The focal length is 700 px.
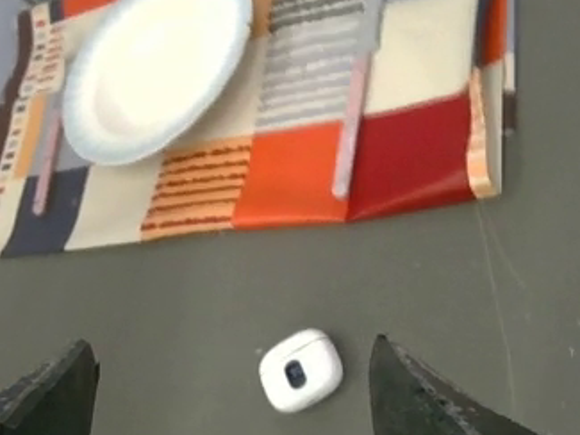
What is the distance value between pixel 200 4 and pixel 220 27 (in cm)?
3.8

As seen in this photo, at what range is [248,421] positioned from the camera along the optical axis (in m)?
0.46

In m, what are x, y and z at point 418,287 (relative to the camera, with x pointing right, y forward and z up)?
(0.081, 0.447, -0.045)

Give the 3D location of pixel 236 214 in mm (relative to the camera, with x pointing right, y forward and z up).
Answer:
(-41, 534, 1)

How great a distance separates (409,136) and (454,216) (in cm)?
6.8

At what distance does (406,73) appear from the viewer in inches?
20.31

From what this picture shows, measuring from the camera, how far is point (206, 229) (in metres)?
0.54

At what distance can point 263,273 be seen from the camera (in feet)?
1.67

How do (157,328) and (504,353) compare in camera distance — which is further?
(157,328)

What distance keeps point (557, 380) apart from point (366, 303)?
12.6 cm

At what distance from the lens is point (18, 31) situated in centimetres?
81.5

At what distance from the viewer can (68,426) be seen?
123mm

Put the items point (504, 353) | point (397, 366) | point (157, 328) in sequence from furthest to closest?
point (157, 328) > point (504, 353) > point (397, 366)

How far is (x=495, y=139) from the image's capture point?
449 millimetres

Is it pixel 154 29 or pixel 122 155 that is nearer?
pixel 122 155

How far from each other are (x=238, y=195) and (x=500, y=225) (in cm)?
20.1

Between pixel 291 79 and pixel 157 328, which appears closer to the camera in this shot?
pixel 157 328

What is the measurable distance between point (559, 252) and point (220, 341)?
0.24m

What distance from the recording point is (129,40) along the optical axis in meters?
0.67

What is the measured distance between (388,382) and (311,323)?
344 millimetres

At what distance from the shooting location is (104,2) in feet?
2.43

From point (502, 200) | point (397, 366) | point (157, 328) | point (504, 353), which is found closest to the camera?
point (397, 366)

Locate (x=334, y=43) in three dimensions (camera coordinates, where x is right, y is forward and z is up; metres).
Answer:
(0.034, 0.565, 0.136)
